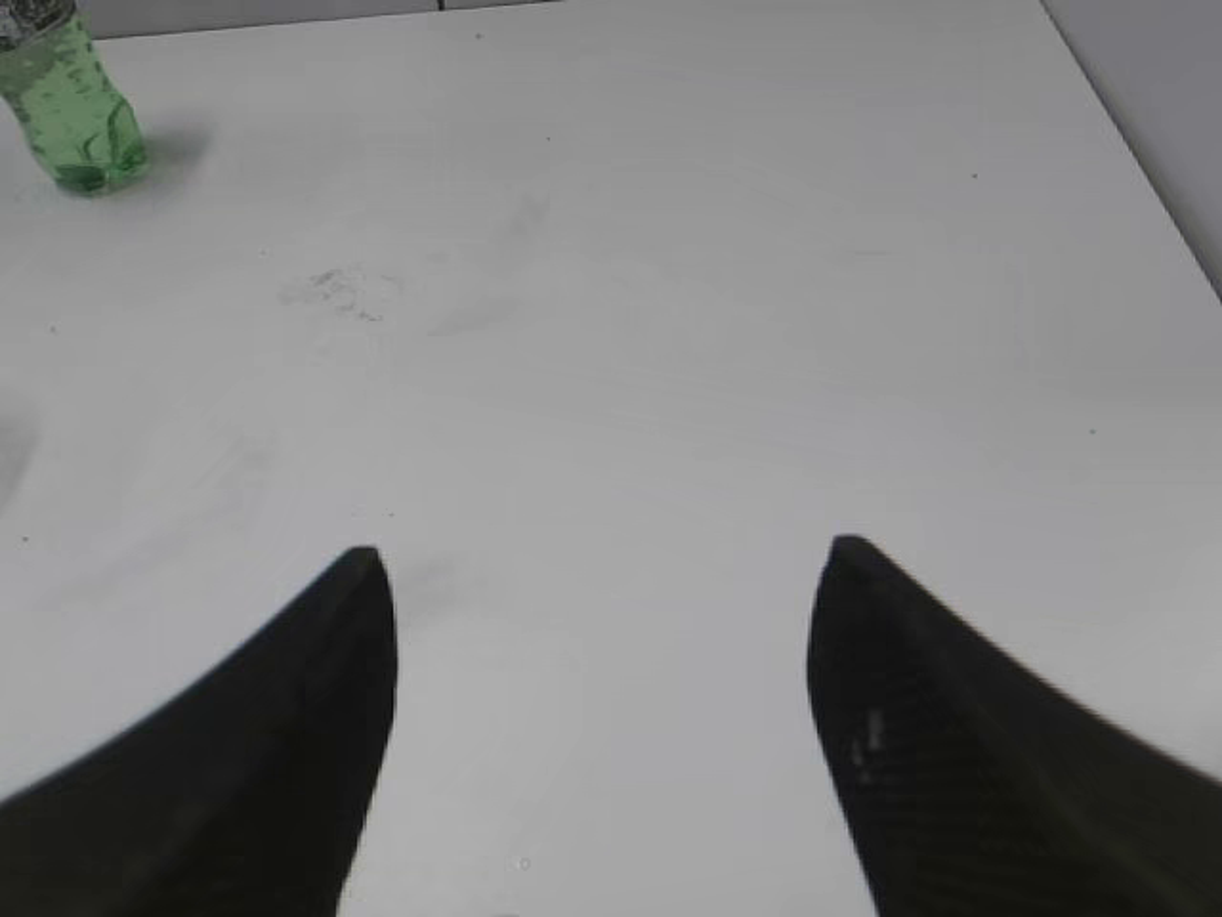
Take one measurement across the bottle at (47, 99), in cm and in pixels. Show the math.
Real size ≈ 5.0 cm
Edge pixels: (18, 115), (103, 71)
Size in the image = √((103 - 18)² + (115 - 71)²) = 96 px
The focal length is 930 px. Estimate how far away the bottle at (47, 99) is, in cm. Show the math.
Depth = focal length · real size / size in the image = 930 · 5.0 / 96 = 48.4 cm
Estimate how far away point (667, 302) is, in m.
0.465
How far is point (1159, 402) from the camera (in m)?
0.408
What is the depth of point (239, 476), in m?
0.415
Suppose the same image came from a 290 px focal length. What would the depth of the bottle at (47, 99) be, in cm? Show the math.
Depth = focal length · real size / size in the image = 290 · 5.0 / 96 = 15.1 cm
